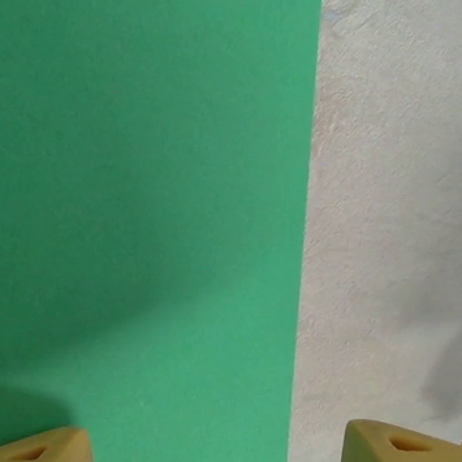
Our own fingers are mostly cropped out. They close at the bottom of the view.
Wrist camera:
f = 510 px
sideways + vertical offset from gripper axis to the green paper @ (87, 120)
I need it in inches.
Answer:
0.9 in left and 2.2 in up
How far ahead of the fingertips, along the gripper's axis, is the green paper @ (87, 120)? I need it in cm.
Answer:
2.0 cm
